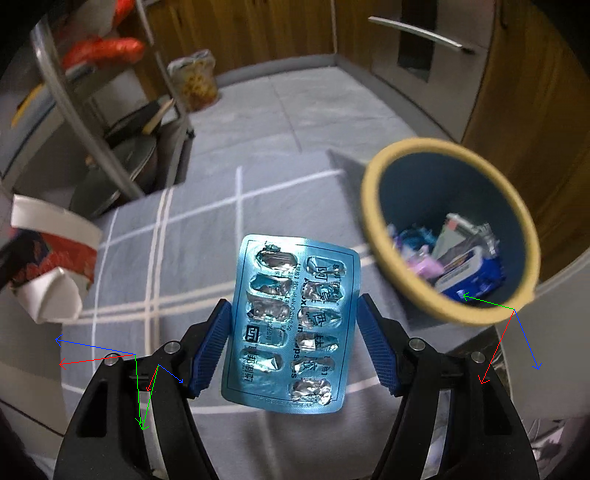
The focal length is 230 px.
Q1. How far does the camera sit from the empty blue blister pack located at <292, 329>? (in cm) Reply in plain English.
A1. The distance between the lens and the empty blue blister pack located at <292, 329> is 10.7 centimeters.

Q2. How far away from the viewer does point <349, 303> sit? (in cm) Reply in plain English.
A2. Point <349, 303> has a depth from the camera of 11.3 centimeters.

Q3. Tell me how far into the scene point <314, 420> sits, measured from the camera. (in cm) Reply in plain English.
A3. The camera sees point <314, 420> at a depth of 15.4 centimeters.

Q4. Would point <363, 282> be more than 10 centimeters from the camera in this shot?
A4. Yes.

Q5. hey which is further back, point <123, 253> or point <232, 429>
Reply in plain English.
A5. Checking point <123, 253> against point <232, 429>, the farther from the camera turns out to be point <123, 253>.

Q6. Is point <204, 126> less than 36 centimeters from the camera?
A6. No.

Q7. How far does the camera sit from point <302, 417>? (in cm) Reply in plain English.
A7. Point <302, 417> sits 15.7 centimeters from the camera.

